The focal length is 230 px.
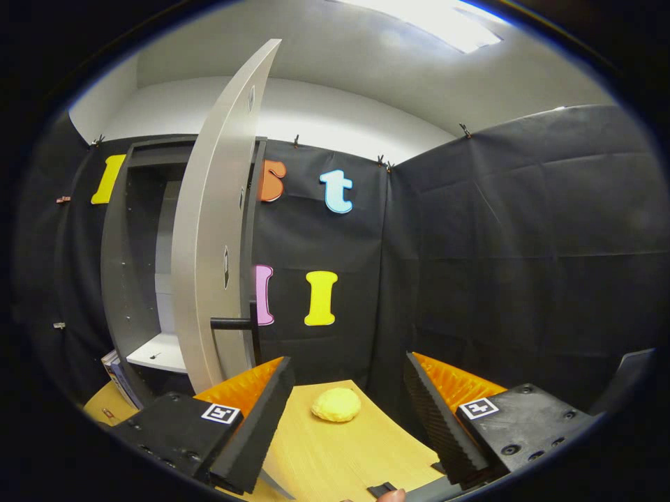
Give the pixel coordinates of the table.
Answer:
[329, 454]

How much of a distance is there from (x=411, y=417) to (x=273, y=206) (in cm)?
117.4

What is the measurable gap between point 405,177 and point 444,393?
3.555ft

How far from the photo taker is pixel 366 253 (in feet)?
3.361

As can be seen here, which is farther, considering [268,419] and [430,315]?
[430,315]

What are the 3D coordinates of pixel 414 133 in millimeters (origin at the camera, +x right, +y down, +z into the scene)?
(696, -1200, 1661)

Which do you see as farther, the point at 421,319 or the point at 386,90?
the point at 386,90

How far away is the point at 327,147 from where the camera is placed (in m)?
1.165

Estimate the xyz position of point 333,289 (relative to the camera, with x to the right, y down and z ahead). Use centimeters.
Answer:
(-0.8, 19.0, 95.5)

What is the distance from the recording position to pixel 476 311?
1.863ft

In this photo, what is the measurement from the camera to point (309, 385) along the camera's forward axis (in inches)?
28.06

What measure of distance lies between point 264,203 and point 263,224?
0.336 ft

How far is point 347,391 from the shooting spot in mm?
578

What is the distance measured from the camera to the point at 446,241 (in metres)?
0.732

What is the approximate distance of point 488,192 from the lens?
1.929 feet

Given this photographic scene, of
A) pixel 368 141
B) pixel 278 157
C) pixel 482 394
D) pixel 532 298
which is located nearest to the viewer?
pixel 482 394

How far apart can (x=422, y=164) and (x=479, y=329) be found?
801 millimetres

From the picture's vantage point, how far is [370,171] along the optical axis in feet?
3.646
